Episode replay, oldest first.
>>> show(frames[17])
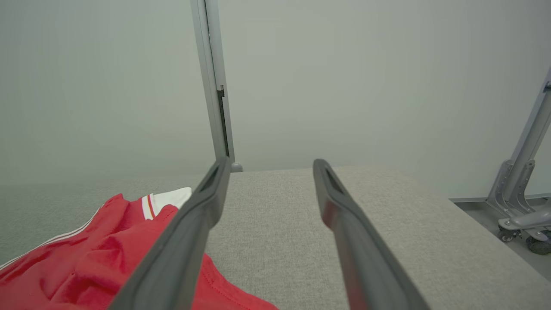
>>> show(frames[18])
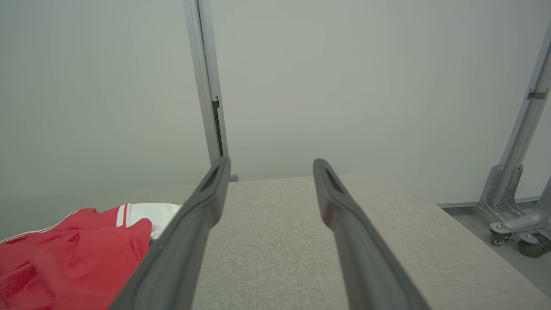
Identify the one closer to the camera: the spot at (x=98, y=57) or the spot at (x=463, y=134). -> The spot at (x=98, y=57).
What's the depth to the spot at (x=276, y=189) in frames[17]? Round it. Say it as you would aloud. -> Thirty-six centimetres.
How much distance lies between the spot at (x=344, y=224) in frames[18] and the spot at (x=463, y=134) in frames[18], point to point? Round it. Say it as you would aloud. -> Eighty-nine centimetres.
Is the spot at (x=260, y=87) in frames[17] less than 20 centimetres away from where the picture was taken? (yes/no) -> No.
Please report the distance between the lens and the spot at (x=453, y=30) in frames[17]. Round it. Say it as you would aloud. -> Fifty-five centimetres.
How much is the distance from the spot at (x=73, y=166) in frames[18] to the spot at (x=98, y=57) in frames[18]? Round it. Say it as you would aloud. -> Thirty-eight centimetres.
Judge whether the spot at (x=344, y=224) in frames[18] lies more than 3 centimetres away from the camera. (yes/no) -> Yes.
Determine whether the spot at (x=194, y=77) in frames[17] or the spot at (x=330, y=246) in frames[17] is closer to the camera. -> The spot at (x=330, y=246) in frames[17].
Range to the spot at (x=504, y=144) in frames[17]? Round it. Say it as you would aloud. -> Seventy centimetres.
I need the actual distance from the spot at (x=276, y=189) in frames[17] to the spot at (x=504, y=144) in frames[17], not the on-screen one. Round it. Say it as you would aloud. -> Eighty-eight centimetres.
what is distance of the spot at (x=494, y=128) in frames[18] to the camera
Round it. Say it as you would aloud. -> Sixty-nine centimetres.
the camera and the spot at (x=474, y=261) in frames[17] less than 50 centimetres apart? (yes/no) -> Yes.
